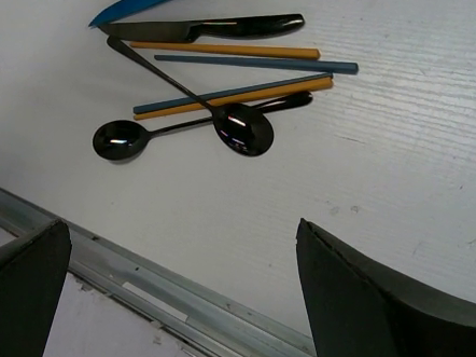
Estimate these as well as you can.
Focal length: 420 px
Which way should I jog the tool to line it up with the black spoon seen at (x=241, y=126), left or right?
right
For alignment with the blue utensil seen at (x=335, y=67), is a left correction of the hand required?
no
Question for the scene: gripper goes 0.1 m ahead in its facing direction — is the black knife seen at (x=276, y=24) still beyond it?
yes
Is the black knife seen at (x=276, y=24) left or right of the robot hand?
right
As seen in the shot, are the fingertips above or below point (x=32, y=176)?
below
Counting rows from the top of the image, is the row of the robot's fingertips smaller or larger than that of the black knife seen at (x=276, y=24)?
larger
